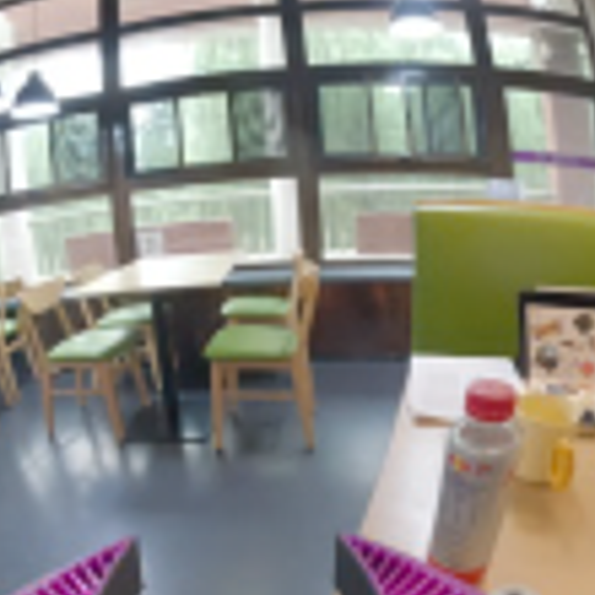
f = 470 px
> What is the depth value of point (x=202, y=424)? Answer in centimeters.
About 237.3 centimeters.
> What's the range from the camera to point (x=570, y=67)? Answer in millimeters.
2648 millimeters or so.
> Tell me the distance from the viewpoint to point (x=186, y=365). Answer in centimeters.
I'd estimate 313.4 centimeters.
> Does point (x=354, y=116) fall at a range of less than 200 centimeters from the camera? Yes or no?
No.
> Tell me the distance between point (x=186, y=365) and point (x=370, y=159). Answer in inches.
~73.9 inches
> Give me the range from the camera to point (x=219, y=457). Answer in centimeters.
Looks like 207.0 centimeters.
